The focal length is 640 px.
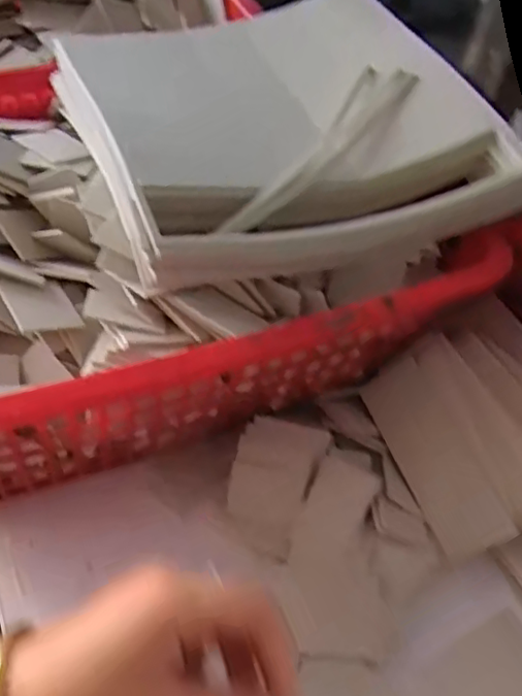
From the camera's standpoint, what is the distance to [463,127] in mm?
466

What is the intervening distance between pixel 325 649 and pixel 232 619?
0.173 metres

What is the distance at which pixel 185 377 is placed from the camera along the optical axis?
0.376 metres

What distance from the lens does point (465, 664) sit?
420 millimetres

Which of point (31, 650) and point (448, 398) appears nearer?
point (31, 650)

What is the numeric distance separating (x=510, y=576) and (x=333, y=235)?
0.870 ft

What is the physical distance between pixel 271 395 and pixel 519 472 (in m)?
0.184

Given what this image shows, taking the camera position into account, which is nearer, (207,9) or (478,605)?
(478,605)

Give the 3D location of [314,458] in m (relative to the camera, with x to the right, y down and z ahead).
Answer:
(0.038, 0.080, 0.466)

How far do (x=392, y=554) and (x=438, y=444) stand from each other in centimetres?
9.5

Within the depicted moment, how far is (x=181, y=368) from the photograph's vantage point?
0.362 meters

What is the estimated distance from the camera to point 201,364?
1.209 feet

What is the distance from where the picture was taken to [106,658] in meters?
0.262

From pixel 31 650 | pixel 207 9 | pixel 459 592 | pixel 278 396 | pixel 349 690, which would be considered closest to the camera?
pixel 31 650

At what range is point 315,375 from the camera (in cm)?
48.4

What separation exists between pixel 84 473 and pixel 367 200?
0.288 m

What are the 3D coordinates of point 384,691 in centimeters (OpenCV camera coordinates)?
(7.7, 21.5, 40.4)

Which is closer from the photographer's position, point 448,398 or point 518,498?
point 518,498

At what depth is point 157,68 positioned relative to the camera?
1.916ft

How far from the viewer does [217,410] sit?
45.8cm

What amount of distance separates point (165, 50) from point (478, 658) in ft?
1.749

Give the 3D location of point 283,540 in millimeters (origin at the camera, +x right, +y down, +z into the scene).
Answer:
(16, 138, 457)

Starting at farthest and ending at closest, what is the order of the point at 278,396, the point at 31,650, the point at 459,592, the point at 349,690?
the point at 278,396
the point at 459,592
the point at 349,690
the point at 31,650
